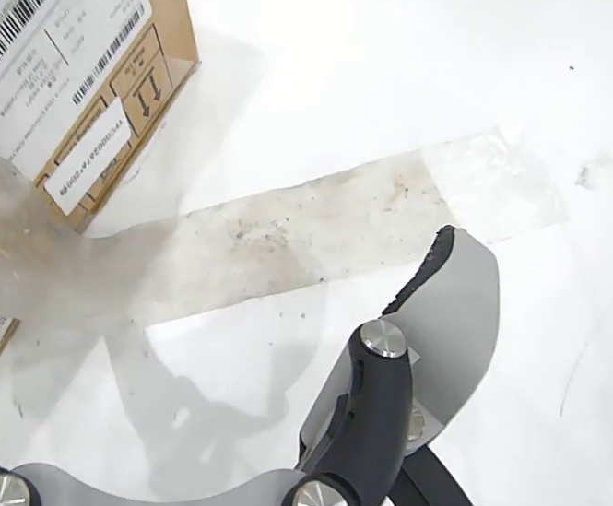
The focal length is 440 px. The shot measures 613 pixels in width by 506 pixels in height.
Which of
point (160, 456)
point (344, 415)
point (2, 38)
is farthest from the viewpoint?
point (160, 456)

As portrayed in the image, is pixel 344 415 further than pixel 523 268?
No

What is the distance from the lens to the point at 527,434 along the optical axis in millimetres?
192

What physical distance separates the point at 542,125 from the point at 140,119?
0.599 feet

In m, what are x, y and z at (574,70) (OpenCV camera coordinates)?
(0.124, -0.084, 0.230)

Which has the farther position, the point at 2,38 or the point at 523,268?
the point at 523,268

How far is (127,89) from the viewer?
0.162 metres

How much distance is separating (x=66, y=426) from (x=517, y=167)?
0.739ft

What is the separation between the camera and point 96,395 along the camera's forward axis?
7.00 inches

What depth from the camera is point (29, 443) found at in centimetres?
17.0

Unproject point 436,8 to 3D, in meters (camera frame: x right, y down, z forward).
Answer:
(0.065, -0.122, 0.234)

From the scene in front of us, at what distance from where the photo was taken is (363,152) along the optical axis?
0.699 ft

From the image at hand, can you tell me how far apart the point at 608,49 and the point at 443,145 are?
97 mm

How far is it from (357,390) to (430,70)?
191 mm

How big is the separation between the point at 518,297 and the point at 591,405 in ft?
0.151

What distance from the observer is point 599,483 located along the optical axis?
0.191m

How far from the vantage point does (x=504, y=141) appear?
0.719 feet

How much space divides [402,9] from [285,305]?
0.162 metres

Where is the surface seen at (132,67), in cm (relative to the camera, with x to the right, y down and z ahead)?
(-6.8, -7.2, 15.7)

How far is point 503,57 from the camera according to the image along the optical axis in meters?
0.229

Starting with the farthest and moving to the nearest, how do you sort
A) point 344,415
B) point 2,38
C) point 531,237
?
1. point 531,237
2. point 2,38
3. point 344,415

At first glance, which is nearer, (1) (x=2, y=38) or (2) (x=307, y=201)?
(1) (x=2, y=38)

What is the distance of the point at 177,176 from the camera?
0.203 metres
